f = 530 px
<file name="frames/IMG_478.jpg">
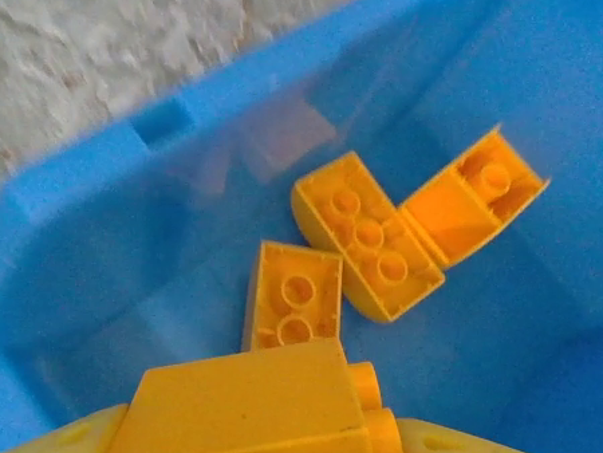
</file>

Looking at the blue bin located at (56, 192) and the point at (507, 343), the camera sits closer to the blue bin located at (56, 192).
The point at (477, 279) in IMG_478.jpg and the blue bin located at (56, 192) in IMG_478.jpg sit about 199 mm from each other.
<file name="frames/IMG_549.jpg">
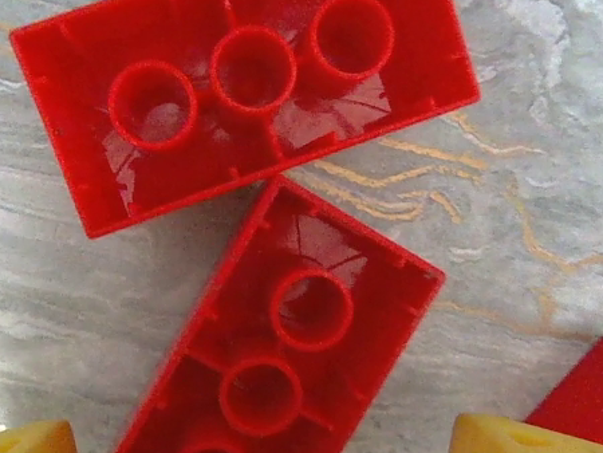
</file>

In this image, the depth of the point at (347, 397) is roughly 85 mm.
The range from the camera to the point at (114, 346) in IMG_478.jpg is 184 mm.
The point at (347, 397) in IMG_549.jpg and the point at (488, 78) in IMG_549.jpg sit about 68 mm from each other.
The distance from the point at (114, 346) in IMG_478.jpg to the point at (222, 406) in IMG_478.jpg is 122 mm.
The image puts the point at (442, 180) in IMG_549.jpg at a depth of 108 mm.
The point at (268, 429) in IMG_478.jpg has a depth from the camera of 69 mm.
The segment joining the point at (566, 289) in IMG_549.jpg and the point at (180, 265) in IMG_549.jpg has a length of 81 mm.
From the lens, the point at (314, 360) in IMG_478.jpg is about 88 mm away.
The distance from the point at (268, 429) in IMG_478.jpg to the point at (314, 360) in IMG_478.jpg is 20 mm.
